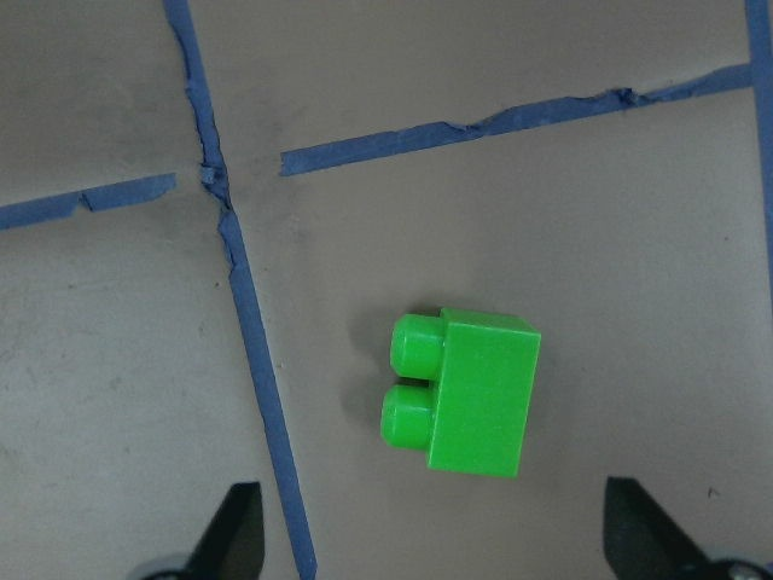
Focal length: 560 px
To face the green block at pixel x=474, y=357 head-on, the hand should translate 2.2 cm to the right and 2.4 cm up.
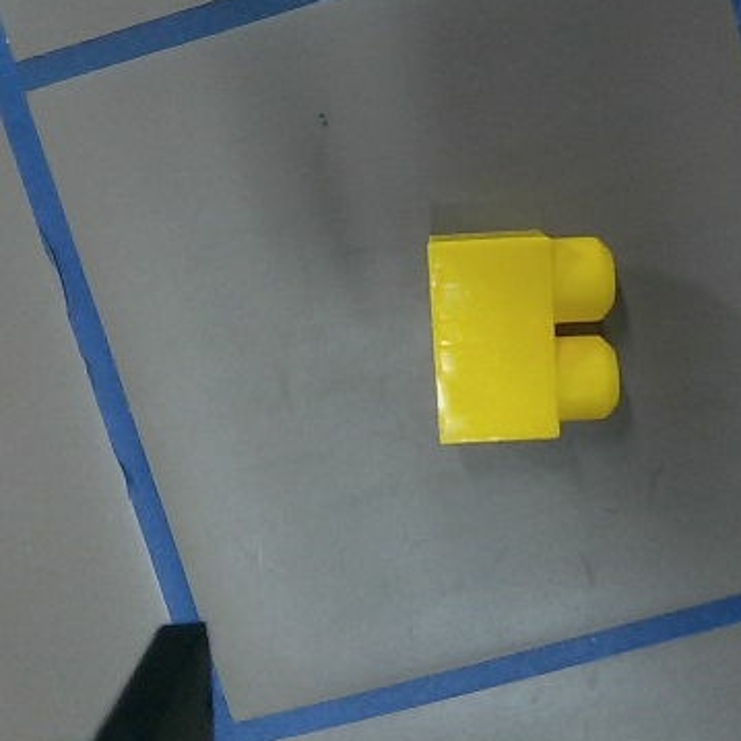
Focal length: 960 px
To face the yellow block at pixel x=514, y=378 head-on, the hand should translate 1.1 cm to the right and 1.6 cm up.
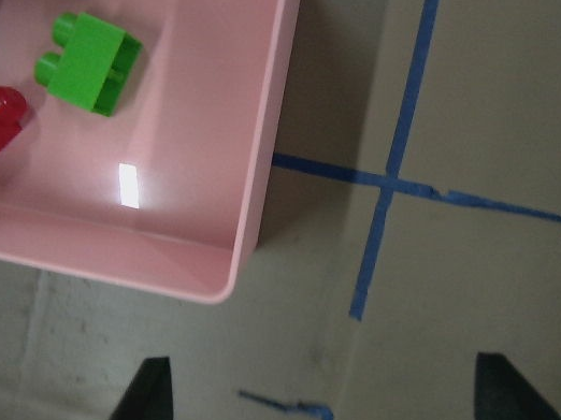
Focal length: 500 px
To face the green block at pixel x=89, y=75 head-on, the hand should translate 14.9 cm to the left and 11.3 cm up.
